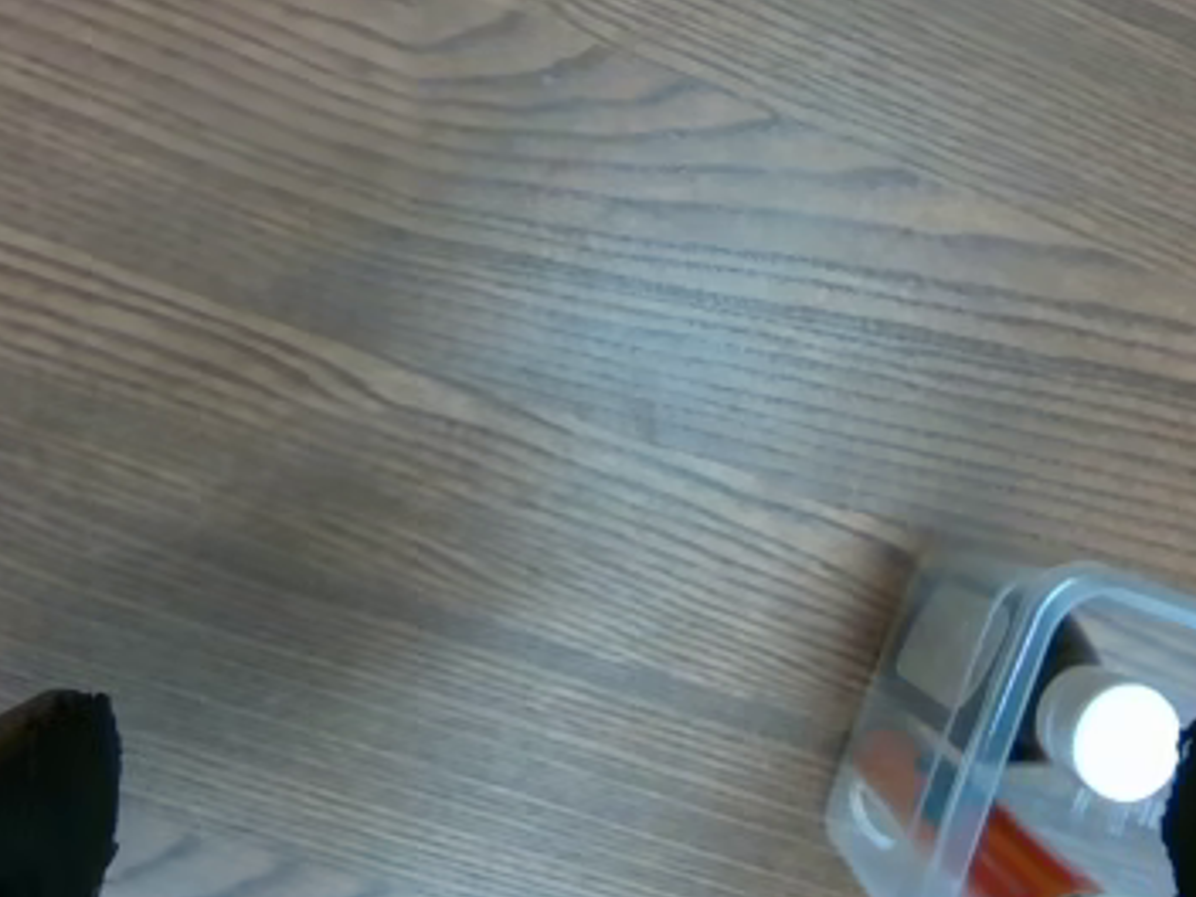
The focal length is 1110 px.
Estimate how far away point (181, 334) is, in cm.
34.3
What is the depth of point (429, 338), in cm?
35.6
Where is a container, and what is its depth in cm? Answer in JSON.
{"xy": [980, 606], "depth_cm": 36.3}
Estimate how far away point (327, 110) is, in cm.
35.0
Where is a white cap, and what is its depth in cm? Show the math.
Pixel: (1105, 718)
Endpoints: (1084, 782), (1134, 681)
Size in the image = sqrt((1134 - 1084)^2 + (782 - 681)^2) = 113 px
Actual size: about 2.8 cm
Depth = focal length * actual size / size in the image = 1110 * 2.8 / 113 = 27.5 cm
